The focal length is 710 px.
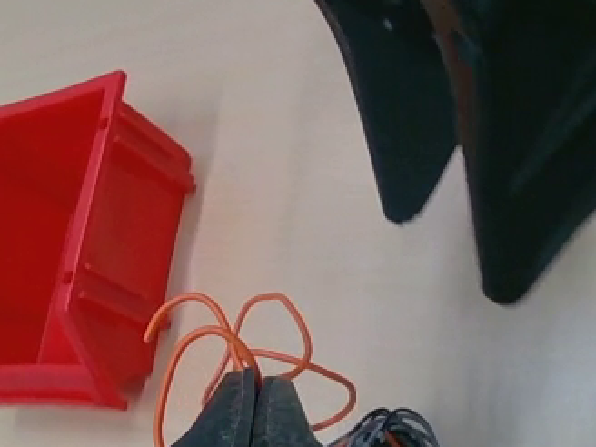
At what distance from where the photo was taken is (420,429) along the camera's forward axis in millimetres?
307

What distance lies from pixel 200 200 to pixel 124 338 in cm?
10.2

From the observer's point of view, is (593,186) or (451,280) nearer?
(593,186)

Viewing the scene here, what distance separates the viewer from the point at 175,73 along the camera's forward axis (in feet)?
1.652

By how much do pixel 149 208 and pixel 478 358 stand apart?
0.206 m

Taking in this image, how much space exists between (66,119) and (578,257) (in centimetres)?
29.6

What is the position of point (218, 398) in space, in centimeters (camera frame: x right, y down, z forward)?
(-1.4, 3.1, 12.3)

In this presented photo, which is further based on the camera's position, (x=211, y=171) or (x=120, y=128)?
(x=211, y=171)

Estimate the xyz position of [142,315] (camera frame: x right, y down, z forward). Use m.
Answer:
(-0.086, 0.051, 0.391)

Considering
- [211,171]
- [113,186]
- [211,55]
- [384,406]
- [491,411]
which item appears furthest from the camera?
[211,55]

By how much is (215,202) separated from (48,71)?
243 mm

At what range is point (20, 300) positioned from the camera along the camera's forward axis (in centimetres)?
44.8

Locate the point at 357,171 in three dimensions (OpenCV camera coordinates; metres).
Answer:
(0.032, -0.027, 0.390)

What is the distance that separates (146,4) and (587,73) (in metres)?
0.435

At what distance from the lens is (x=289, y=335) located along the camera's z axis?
0.368 metres

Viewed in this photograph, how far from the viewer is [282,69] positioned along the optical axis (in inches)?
17.76

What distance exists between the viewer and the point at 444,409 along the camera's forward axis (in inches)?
12.22

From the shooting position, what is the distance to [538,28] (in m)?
0.176

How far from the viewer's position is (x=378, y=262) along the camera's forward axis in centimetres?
36.0

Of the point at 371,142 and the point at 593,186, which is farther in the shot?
the point at 371,142

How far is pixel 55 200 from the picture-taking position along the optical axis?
481 mm

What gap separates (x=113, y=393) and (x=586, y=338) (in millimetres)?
233

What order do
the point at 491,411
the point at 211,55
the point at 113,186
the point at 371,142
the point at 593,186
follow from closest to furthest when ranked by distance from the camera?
the point at 593,186, the point at 371,142, the point at 491,411, the point at 113,186, the point at 211,55
